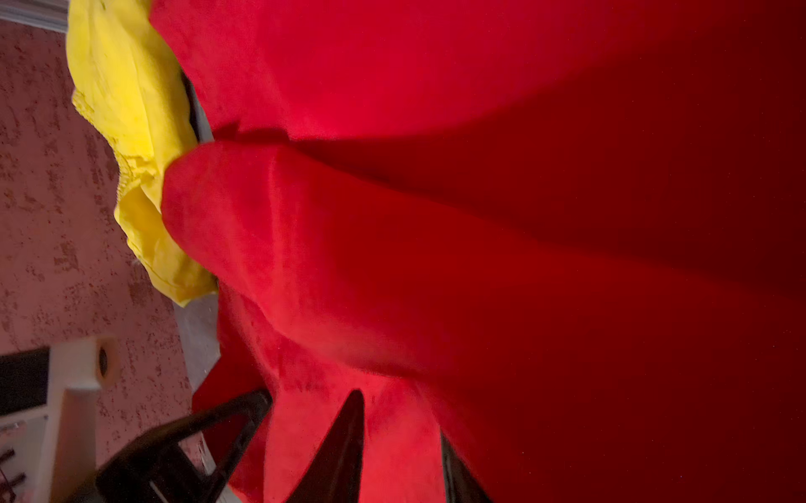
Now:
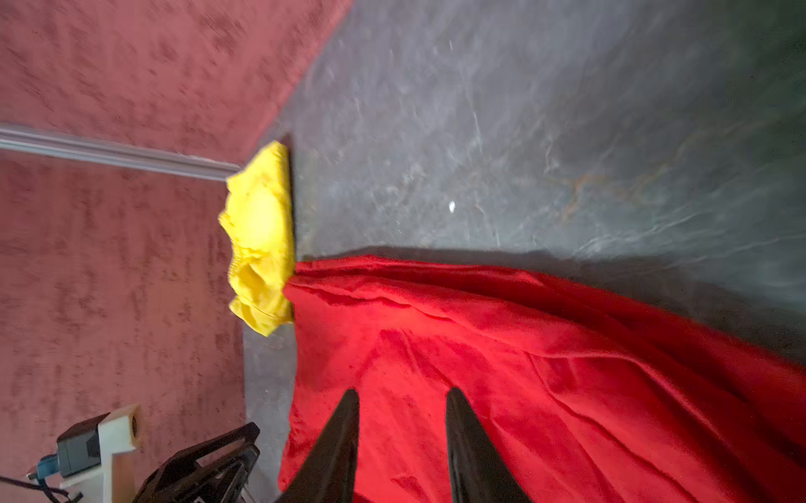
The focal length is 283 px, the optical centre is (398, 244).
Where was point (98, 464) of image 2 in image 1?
moved
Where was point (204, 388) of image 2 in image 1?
[123, 355]
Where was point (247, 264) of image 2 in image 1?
[137, 186]
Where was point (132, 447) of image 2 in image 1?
moved
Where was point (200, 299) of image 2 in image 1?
[91, 237]
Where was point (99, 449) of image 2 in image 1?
moved
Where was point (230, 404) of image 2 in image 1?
[167, 369]
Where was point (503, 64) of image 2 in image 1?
out of view
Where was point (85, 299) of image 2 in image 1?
out of view
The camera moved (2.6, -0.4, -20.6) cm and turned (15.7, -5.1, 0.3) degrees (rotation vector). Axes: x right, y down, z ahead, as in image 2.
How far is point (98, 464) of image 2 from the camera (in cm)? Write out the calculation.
In image 1: it moved, so can't triangulate
Depth ≈ 22.4 cm
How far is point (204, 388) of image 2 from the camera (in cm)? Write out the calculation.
In image 1: (123, 355)
Lens distortion: small, but non-square pixels can throw off triangulation
Depth ≈ 67.2 cm
